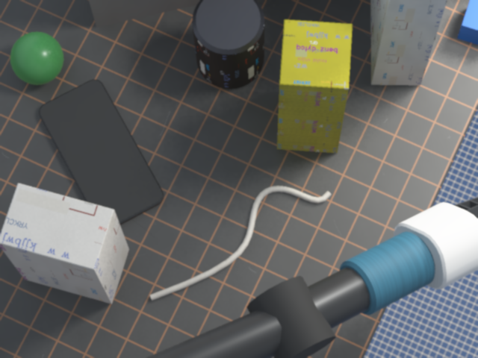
Input: What's the biggest dimension of the phone? Give it in centimeters. Reply in plain English.
Output: Judging from the image, the phone is about 16 cm long.
Input: Planning a pinch grasp: is the ball narrower than the 3 cm finger gap?
Output: no
Input: How far is the phone from me, looking through this camera? Give it in centimeters. Reply in plain English.
Output: The camera is separated from the phone by 151 cm.
Input: Would you mind estimating how wide the phone is? Give it in centimeters. Reply in plain English.
Output: For the phone, the width is 8 cm.
Input: What is the direct line distance between the box near <64, 243> and the phone near <101, 151>? Give it in centimeters. Reply in plain English.
Output: As the crow flies, the box near <64, 243> to the phone near <101, 151> is 21 cm.
